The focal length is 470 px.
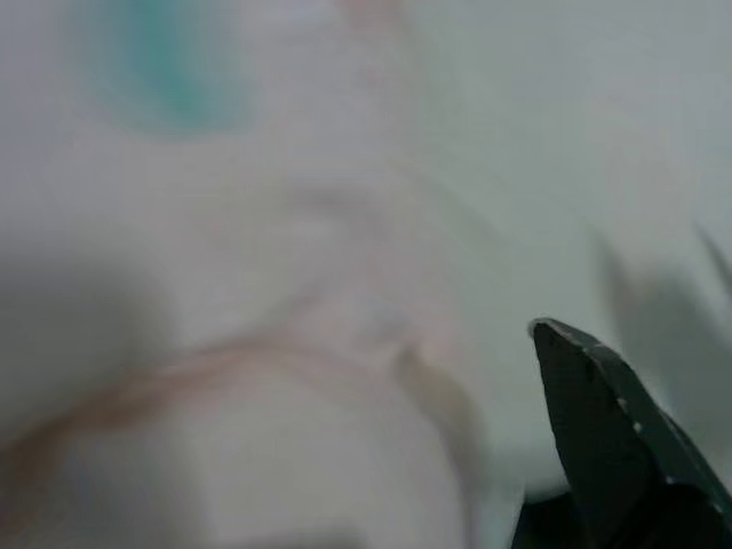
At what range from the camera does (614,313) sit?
29.1cm

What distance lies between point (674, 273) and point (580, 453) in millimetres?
296

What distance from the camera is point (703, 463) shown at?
66 mm

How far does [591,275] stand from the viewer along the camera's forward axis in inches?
11.66

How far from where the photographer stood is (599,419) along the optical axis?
3.10 inches

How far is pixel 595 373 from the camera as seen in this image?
0.082m

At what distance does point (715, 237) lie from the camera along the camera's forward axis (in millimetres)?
348

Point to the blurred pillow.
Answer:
(230, 344)

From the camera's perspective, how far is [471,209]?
0.287 metres

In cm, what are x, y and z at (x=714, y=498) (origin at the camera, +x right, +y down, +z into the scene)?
(4.7, 3.0, 6.2)

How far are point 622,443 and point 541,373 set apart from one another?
0.029 metres

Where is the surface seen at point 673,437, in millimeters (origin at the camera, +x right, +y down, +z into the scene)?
(46, 25, 69)

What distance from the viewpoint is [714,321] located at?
31.5 centimetres

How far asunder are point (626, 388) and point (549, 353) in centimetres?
2.2
